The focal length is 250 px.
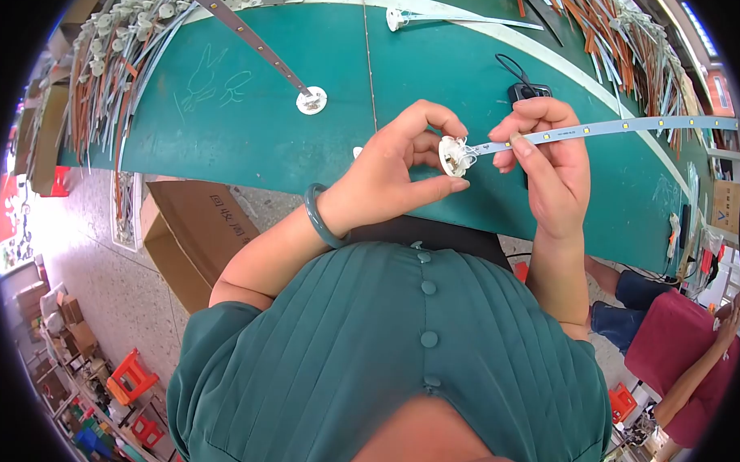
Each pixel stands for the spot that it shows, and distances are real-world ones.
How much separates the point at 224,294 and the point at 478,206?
1.125ft

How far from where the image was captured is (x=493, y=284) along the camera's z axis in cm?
19.3

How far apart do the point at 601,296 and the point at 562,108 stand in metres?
1.775

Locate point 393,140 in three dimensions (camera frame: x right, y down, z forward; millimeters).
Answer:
(18, -69, 182)

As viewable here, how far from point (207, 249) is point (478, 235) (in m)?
0.749

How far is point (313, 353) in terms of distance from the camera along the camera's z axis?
15.5 cm

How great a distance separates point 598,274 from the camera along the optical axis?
87.3 cm

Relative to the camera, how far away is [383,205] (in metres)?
0.196

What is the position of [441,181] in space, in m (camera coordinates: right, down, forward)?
(0.059, -0.041, 0.197)

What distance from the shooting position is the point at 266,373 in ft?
0.466

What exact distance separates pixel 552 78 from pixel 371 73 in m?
0.297

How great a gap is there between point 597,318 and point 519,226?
0.848m

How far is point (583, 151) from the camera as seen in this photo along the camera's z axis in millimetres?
125

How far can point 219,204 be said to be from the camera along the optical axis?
892 mm

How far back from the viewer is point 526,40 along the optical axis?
246 millimetres

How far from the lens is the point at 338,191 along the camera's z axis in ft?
0.689

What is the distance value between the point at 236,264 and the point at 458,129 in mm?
277

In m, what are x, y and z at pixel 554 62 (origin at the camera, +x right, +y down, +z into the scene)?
(0.304, -0.283, 0.252)
